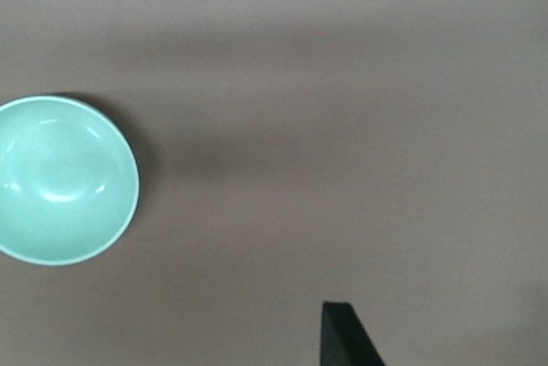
**Question:** What side-to-side motion aligns the claw with the green bowl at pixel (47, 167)? Measure in inches.
**Answer:** 4.2 in to the left.

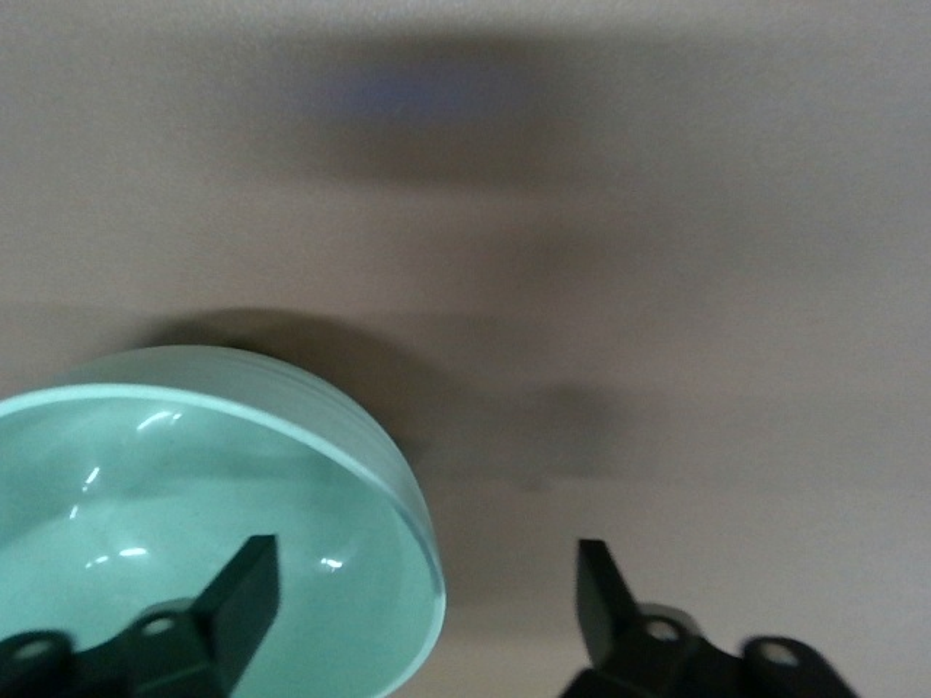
**Question:** What side-to-side motion aligns the claw with the green bowl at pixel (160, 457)? Measure in inches.
**Answer:** 3.5 in to the left.

